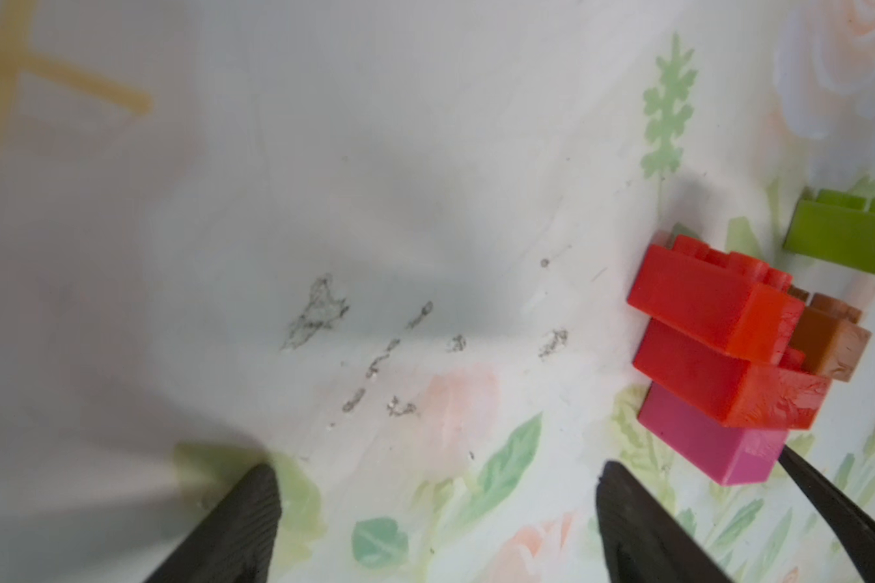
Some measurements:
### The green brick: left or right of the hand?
For the green brick, it's right.

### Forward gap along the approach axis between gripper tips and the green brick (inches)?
3.1 in more.

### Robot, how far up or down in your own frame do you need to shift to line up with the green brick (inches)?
Approximately 0.8 in up.

